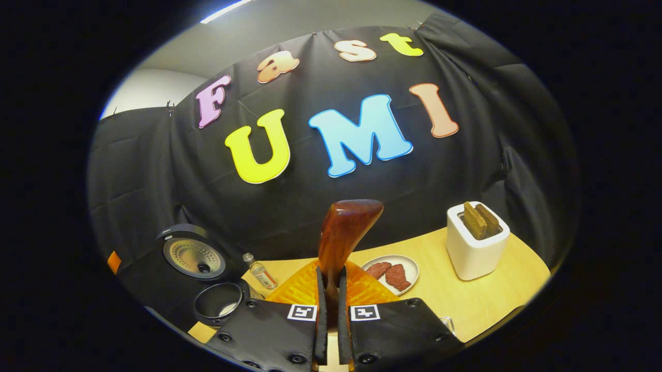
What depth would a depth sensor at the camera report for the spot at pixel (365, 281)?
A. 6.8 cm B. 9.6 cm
B.
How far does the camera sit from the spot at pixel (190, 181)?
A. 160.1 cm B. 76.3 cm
B.
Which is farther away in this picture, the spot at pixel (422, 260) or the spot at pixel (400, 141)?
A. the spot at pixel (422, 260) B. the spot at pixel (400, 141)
B.
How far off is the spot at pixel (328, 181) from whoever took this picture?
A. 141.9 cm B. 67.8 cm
B.
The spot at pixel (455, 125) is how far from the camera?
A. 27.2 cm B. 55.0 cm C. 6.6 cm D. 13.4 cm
B.
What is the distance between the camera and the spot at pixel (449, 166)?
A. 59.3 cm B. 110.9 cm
A.
